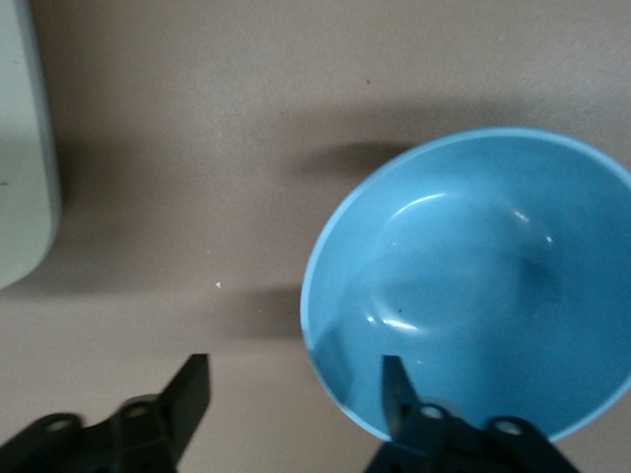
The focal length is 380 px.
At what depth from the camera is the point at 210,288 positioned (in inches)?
7.93

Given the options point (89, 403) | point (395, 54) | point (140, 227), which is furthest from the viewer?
point (89, 403)

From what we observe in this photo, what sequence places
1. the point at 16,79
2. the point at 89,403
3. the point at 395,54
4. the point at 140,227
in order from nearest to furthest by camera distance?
1. the point at 16,79
2. the point at 395,54
3. the point at 140,227
4. the point at 89,403

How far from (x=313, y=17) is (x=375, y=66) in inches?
1.34

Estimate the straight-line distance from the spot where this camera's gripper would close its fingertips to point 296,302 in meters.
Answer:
0.05

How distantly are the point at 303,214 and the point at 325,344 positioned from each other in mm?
64

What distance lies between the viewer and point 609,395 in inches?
5.77

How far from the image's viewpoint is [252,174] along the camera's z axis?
18.4 centimetres

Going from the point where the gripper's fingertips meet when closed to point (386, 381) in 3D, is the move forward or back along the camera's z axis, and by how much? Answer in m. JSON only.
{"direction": "back", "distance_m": 0.021}

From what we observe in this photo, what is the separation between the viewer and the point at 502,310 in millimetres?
188

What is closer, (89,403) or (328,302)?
(328,302)

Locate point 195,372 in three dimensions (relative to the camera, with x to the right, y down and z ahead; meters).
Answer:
(-0.045, 0.049, 0.141)

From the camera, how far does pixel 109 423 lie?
11.1 centimetres

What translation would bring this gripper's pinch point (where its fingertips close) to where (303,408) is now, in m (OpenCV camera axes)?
(0.001, 0.036, 0.059)

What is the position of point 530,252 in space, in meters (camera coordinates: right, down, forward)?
(0.101, 0.006, 0.181)

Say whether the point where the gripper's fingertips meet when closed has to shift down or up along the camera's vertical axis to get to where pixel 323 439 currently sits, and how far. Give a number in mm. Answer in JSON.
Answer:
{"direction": "down", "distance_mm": 58}

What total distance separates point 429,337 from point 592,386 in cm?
6.9

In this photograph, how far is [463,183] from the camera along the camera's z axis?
0.17 m

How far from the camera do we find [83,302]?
0.20 metres

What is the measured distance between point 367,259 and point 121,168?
12.7 centimetres

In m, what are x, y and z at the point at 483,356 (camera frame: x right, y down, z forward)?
(0.080, 0.056, 0.185)

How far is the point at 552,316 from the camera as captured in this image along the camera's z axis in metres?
0.17

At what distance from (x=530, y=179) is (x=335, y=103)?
0.296 ft

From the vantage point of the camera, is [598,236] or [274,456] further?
[274,456]

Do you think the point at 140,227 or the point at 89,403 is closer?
the point at 140,227

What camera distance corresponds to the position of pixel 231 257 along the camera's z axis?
0.644ft

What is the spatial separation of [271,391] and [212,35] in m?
0.19
